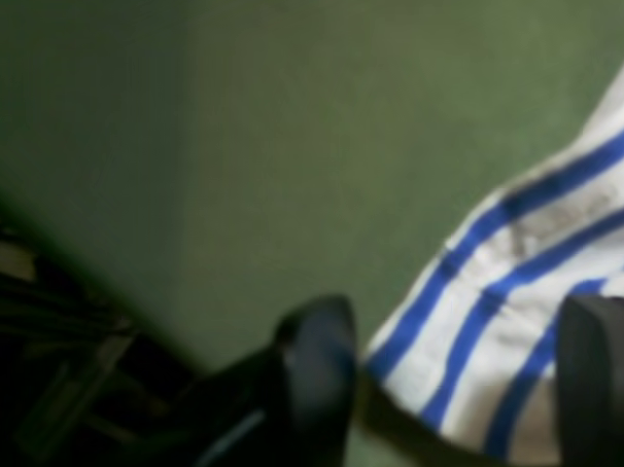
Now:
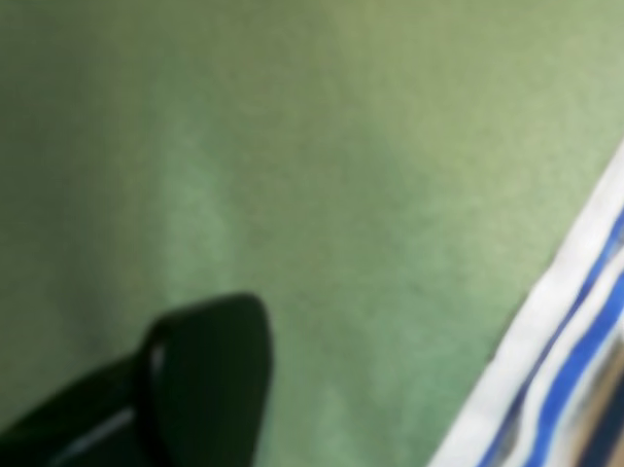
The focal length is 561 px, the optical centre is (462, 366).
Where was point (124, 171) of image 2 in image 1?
out of view
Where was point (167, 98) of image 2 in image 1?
out of view
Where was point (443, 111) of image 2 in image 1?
out of view
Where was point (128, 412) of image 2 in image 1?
on the gripper
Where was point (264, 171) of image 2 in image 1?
out of view
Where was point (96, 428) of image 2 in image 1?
on the gripper
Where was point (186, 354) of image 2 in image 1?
on the gripper
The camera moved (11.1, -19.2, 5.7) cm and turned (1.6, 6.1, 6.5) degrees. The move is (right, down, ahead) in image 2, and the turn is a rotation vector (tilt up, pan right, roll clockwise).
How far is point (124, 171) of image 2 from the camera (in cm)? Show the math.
Same point in image 1: out of view, so can't triangulate
Depth by eye ≈ 12.3 cm
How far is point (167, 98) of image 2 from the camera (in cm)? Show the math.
Same point in image 1: out of view, so can't triangulate
Depth by eye ≈ 12.7 cm
